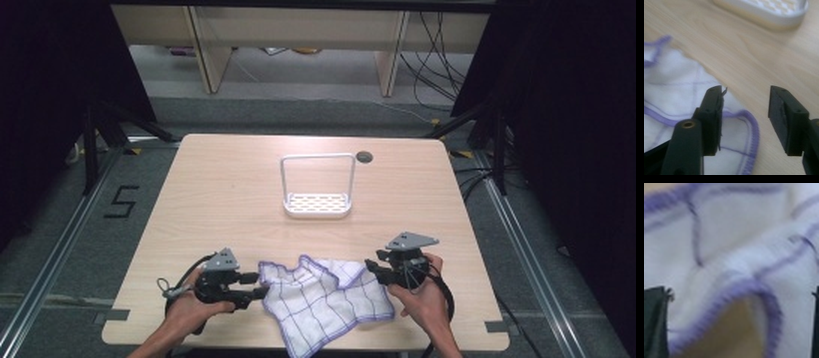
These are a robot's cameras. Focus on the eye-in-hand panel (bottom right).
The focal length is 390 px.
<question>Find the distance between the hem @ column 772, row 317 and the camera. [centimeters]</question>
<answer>13.0 centimeters</answer>
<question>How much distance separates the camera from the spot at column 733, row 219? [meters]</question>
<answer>0.156 meters</answer>
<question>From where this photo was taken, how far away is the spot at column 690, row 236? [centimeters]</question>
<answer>14.8 centimeters</answer>
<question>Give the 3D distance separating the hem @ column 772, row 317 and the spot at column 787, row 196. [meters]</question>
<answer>0.060 meters</answer>
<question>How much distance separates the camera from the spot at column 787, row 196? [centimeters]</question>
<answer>16.7 centimeters</answer>
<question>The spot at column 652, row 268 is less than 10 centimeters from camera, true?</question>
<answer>No</answer>
